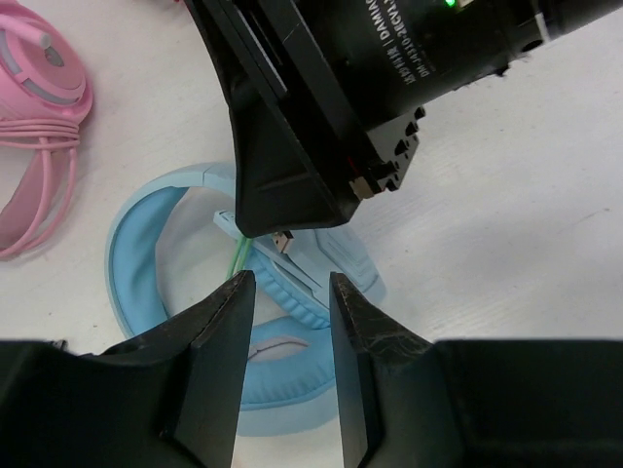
**Distance from camera: which is greater, the blue ear cup at (x=283, y=374) or the spot at pixel (x=274, y=183)?**
the blue ear cup at (x=283, y=374)

**Estimate how far from the lens the spot at pixel (x=328, y=124) is. Use centimetres.**
14.3 centimeters

**Which is the far one, the spot at pixel (x=414, y=78) or the spot at pixel (x=22, y=67)?**
the spot at pixel (x=22, y=67)

**Along the viewing direction, how far away is the spot at pixel (x=476, y=136) in centimetres?**
30.7 centimeters

**The spot at pixel (x=360, y=121) closer than the spot at pixel (x=325, y=211)? Yes or no?**
yes

**how far the blue ear cup at (x=283, y=374) from the spot at pixel (x=414, y=78)
Use centimetres.**
17.2 centimeters

**Now find how far the spot at pixel (x=325, y=211) is from the spot at pixel (x=328, y=124). Use centimetres.**
3.6 centimeters

